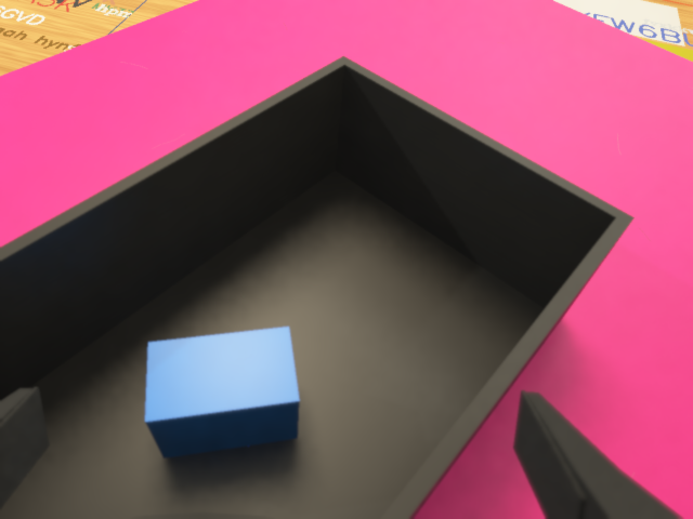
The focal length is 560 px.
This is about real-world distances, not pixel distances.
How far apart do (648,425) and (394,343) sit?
0.265ft

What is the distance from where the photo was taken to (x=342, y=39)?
0.294m

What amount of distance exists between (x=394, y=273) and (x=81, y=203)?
0.334ft

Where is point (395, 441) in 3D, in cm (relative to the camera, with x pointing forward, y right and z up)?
(15.7, 1.4, -5.2)

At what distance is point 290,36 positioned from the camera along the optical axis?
292mm

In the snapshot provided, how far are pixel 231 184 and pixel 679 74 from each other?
261 mm

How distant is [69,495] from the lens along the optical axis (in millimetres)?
141

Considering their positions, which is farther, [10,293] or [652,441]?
[652,441]

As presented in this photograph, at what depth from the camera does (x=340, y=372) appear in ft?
0.555

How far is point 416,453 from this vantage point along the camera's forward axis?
155 millimetres

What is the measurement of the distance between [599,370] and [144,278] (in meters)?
0.148

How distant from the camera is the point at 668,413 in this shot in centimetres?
17.3

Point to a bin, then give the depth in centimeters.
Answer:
(321,251), 19.8 centimeters

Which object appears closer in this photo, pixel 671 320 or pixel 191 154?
pixel 191 154

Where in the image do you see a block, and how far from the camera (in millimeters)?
(221, 391), 136 millimeters

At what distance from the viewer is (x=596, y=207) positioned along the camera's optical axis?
0.155 m

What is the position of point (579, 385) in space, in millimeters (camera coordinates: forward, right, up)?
(177, 74, -40)

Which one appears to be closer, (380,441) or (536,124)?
(380,441)

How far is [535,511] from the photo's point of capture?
15.1 cm
